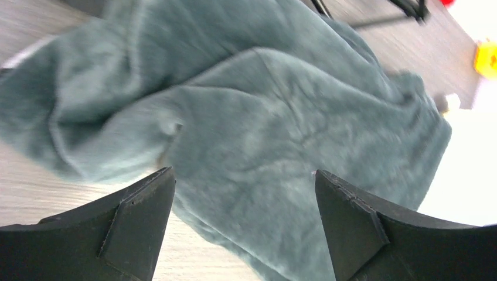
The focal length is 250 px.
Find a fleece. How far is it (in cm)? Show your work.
Pixel: (252, 111)
Endpoints: (67, 31), (416, 209)
Apparent size = sqrt((416 - 67)**2 + (209 - 31)**2) = 392 px
Real size ~ 53.1 cm
Depth = focal length * real size / apparent size = 250 * 53.1 / 392 = 33.9 cm
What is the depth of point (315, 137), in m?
0.367
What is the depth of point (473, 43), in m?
0.679
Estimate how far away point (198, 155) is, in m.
0.297
